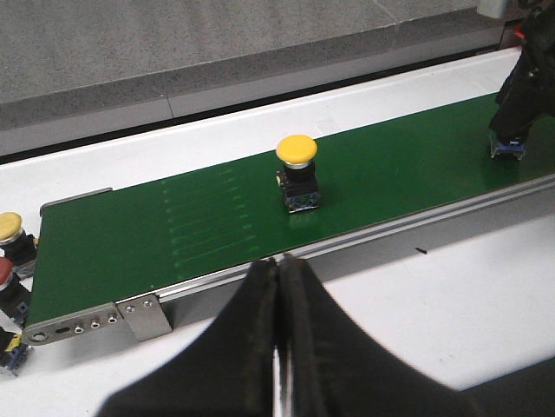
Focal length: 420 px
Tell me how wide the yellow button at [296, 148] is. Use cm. About 3.7 cm.
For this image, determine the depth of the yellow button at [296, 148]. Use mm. Estimated at 388 mm.
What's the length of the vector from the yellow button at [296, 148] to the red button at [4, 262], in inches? roughly 11.8 in
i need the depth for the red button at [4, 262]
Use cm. Its depth is about 41.1 cm.
